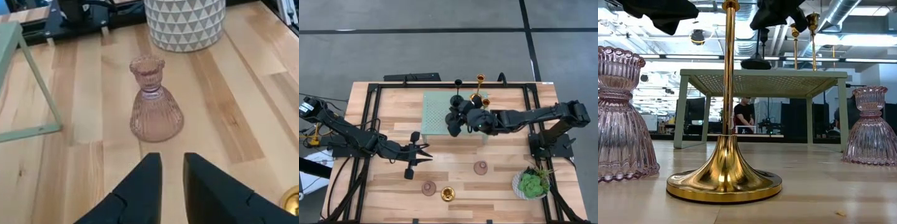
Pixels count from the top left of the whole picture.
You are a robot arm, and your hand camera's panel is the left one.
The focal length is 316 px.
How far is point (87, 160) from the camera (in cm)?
38.0
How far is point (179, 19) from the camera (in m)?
0.479
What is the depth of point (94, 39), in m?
0.607
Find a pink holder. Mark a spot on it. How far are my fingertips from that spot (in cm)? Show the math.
Where the fingertips would meet: pixel (174, 170), depth: about 11.0 cm
Pink holder: pixel (154, 102), depth: about 37.4 cm
Ahead = object depth - fingertip depth = 37.4 - 11.0 = 26.4 cm
Right of the fingertips: about 0.2 cm
Down from the fingertips: about -3.4 cm
Total distance = sqrt(ahead^2 + right^2 + down^2) = sqrt(26.4^2 + 0.2^2 + (-3.4)^2) = 26.6 cm
